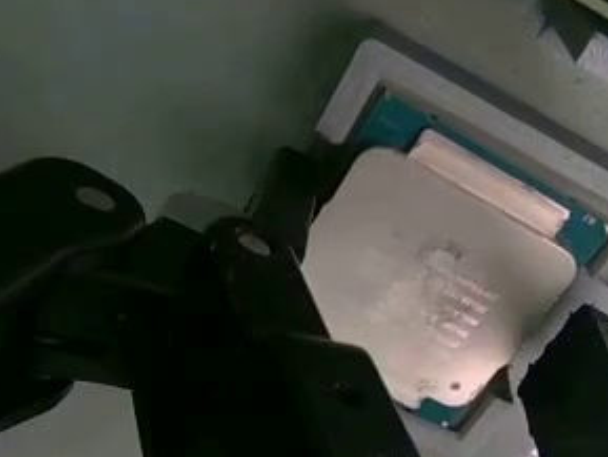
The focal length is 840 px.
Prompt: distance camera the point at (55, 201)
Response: It's about 4.1 inches away.

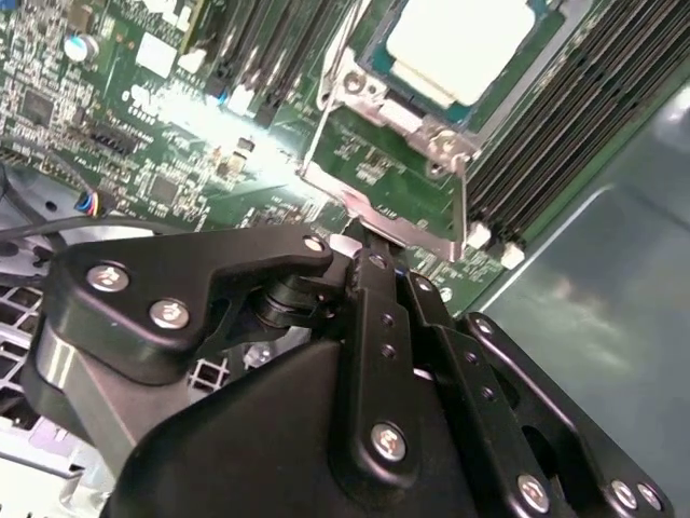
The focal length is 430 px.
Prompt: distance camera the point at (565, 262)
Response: It's about 7.4 inches away.

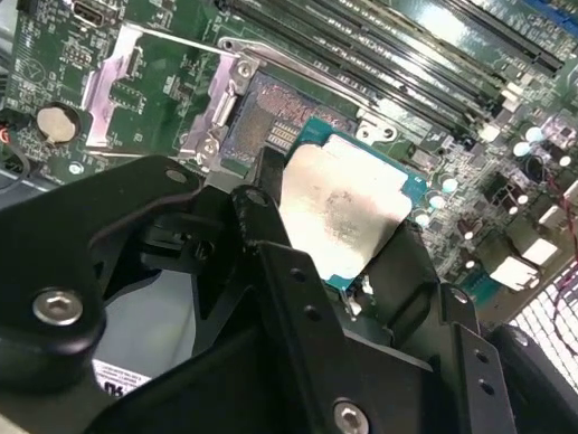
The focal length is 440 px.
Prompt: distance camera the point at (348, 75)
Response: It's about 8.9 inches away.

